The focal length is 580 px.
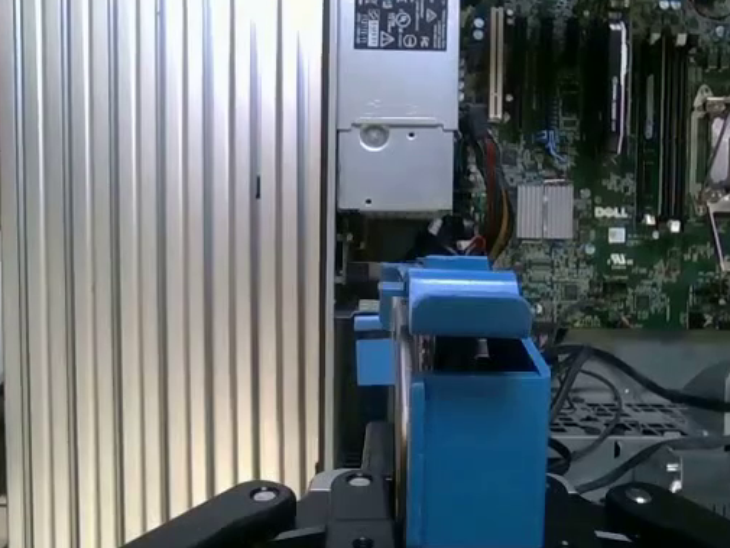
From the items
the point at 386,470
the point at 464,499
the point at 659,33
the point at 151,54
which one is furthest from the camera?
the point at 151,54

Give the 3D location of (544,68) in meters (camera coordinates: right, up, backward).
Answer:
(0.143, 0.163, -0.448)

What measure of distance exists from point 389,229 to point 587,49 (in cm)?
20.7

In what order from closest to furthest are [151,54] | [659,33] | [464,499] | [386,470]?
[464,499]
[386,470]
[659,33]
[151,54]

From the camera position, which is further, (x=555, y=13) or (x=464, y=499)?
(x=555, y=13)

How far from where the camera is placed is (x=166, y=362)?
0.48 metres

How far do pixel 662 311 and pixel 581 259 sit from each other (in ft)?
0.26

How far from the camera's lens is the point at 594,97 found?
0.41 meters

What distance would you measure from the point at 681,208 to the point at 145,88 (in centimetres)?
44.5

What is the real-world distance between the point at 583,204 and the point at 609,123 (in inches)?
3.42

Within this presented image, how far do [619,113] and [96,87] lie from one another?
408mm

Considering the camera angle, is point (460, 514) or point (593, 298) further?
point (593, 298)

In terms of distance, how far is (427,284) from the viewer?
0.312ft

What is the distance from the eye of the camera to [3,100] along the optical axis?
0.48 metres

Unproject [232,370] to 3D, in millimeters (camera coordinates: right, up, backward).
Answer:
(-110, -80, -479)

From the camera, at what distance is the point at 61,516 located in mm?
480

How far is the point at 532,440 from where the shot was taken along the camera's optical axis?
0.292 feet

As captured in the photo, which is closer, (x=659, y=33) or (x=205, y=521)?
(x=205, y=521)

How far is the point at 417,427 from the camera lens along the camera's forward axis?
0.292 feet

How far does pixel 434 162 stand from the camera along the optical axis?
1.013 ft

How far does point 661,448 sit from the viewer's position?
345mm

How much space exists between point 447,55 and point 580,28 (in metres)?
0.20

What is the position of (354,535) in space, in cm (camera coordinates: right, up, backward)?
(-0.2, -4.2, -9.3)
